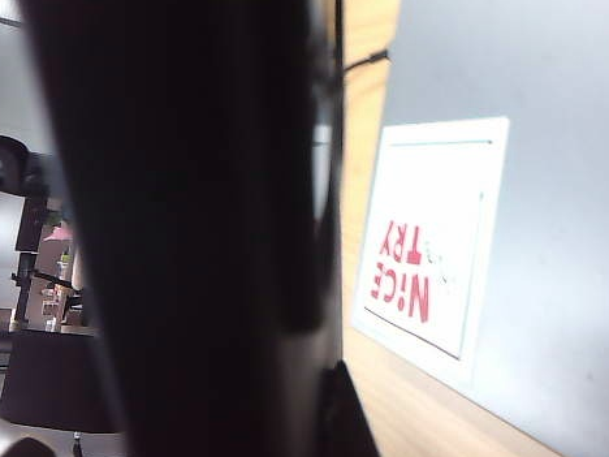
With a forward move of 5 cm, do the fingertips end up beyond where they'd be level with the white sticker @ (431, 245)? no
Relative to the white sticker @ (431, 245), is the gripper positioned on the left or the right in this image? left
